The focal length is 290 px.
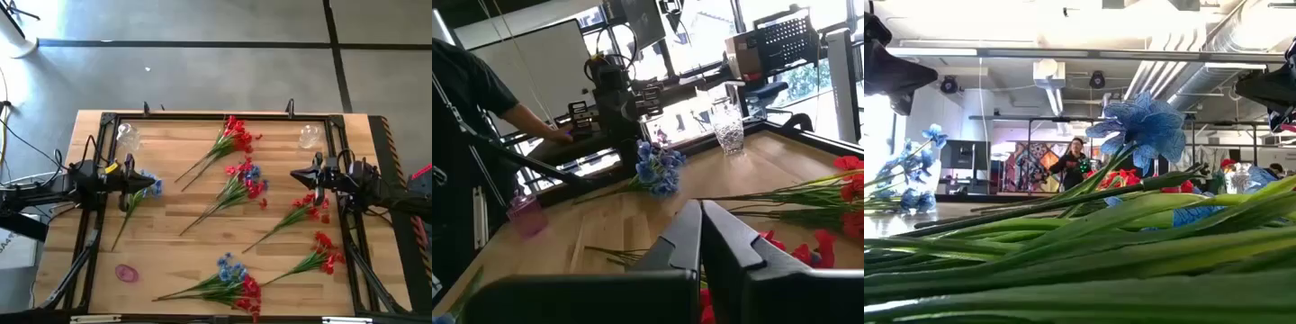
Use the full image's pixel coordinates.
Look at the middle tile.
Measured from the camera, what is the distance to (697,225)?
0.080 metres

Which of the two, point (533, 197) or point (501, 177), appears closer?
point (533, 197)

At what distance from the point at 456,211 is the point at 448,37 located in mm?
3250

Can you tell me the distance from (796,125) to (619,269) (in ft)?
1.697

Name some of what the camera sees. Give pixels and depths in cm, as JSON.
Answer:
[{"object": "blue spray", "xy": [657, 167], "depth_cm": 57.2}]

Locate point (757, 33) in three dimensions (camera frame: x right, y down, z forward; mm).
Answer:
(860, -1009, 2216)

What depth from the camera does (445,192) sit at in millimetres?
800

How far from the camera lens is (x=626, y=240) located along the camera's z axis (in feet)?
1.585

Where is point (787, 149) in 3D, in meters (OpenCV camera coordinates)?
(0.297, -0.026, 0.593)

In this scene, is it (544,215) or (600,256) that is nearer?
(600,256)

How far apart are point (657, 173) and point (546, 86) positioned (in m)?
2.947

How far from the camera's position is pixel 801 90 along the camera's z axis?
332.0cm

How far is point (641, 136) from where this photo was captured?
2.443 ft

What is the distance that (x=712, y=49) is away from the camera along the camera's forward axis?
3409mm

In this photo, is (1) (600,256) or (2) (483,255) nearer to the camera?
(1) (600,256)

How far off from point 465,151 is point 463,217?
19.7 centimetres

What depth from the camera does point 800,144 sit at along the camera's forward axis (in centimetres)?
60.0

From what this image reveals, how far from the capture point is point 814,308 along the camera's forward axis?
0.035m
